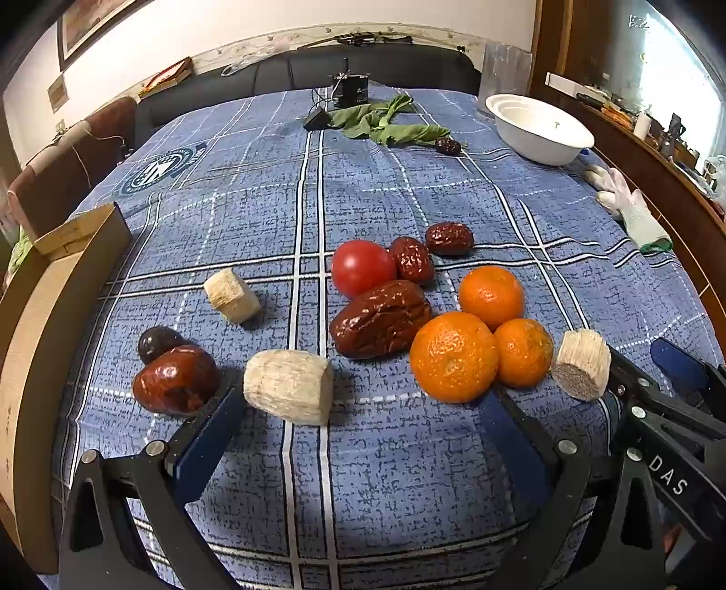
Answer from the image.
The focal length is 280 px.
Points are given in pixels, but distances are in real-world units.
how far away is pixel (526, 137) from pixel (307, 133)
about 25.4 cm
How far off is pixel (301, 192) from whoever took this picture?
about 19.2 cm
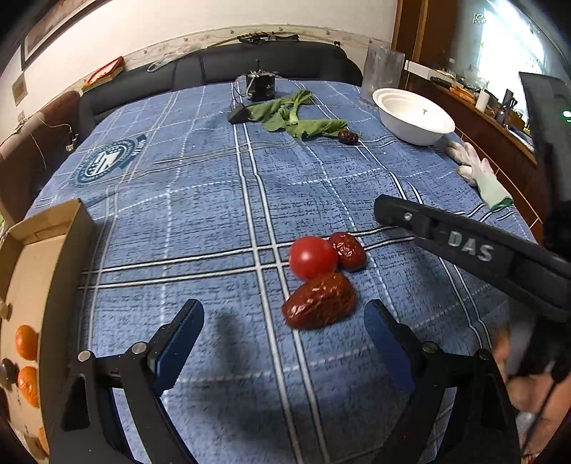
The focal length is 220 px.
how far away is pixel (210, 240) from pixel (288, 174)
about 10.2 cm
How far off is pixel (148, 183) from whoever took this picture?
about 18.7 cm
